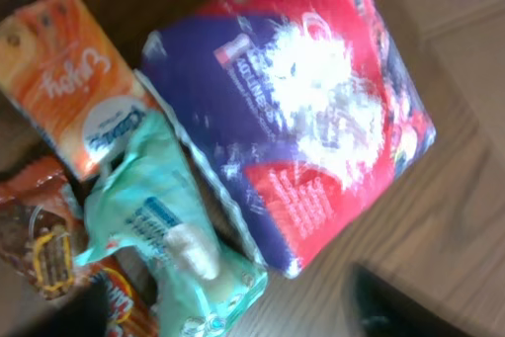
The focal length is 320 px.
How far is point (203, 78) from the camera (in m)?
0.140
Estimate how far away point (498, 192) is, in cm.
29.4
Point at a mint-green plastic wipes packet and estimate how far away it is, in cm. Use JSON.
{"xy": [145, 213], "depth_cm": 15.1}
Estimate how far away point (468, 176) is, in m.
0.280
